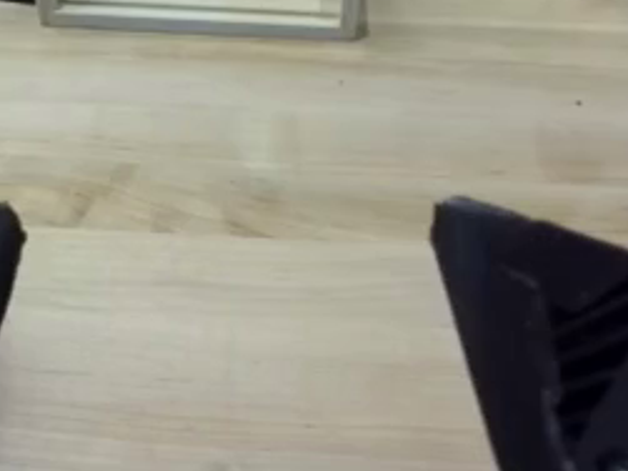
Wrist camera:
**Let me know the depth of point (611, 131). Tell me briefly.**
Its depth is about 476 mm.

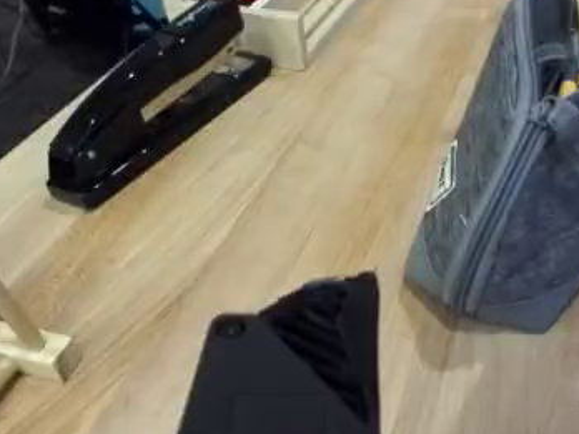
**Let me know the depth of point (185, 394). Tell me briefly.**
Its depth is about 272 mm.

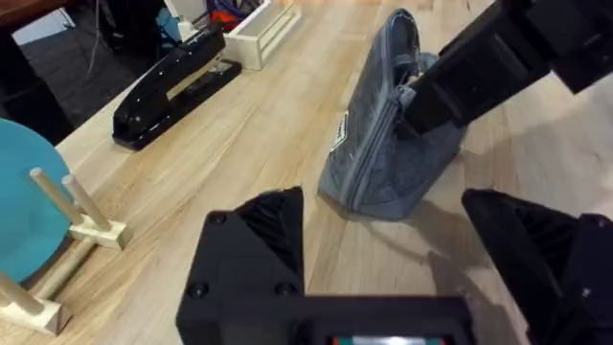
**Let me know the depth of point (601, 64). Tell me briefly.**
Its depth is about 157 mm.

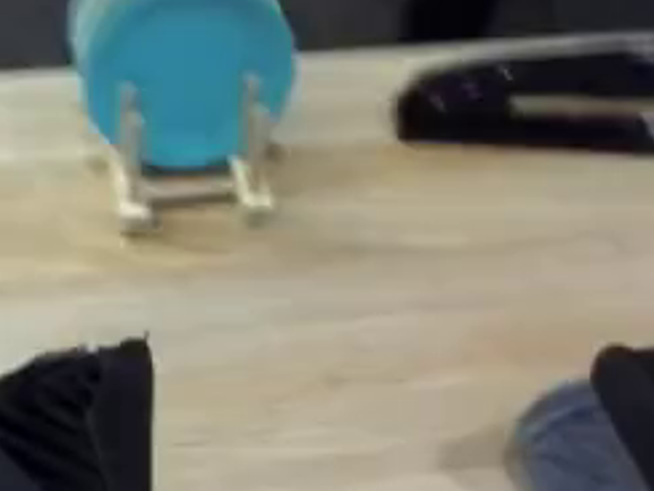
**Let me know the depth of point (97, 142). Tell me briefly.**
Its depth is about 576 mm.

